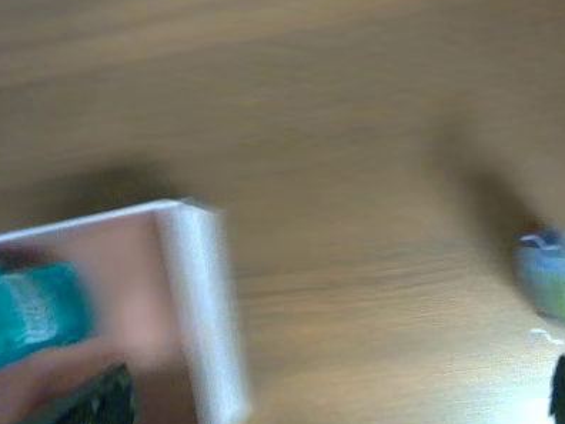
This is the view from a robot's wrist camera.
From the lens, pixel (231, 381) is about 0.419 metres away.
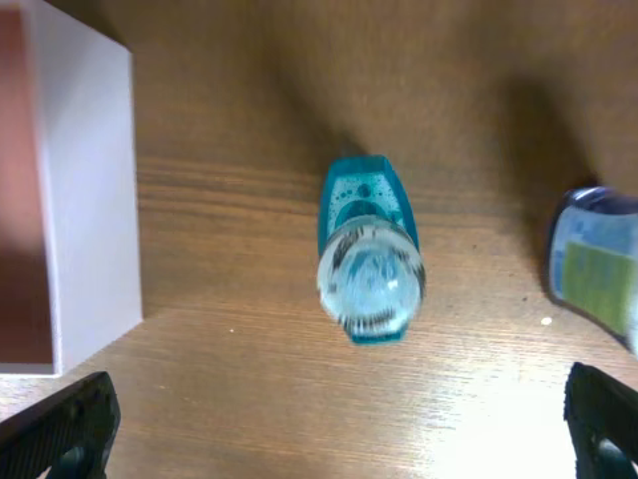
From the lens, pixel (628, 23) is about 0.263 metres away.
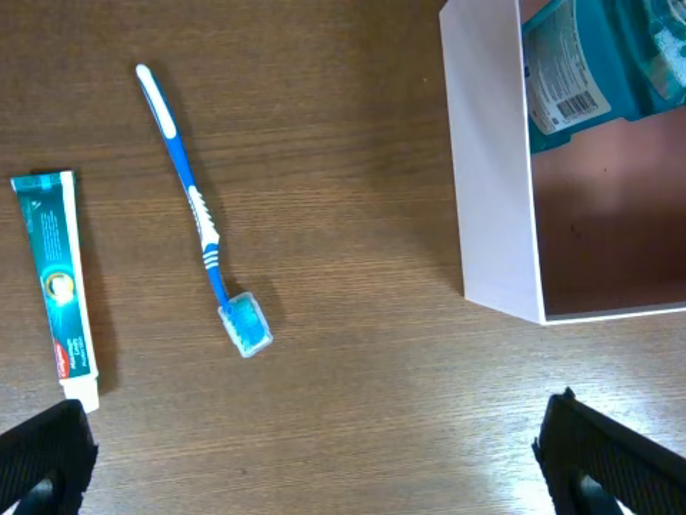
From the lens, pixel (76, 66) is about 0.276 metres away.
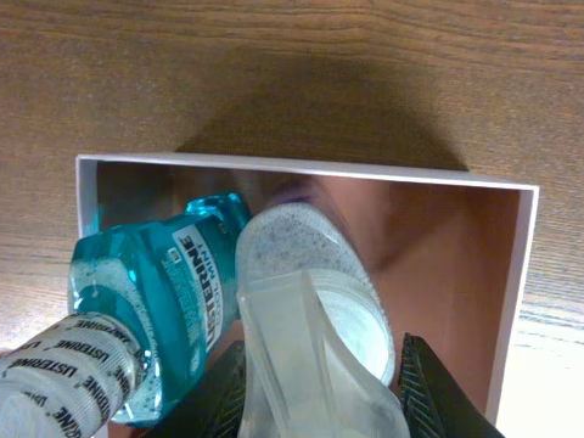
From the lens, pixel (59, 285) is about 0.295 metres away.
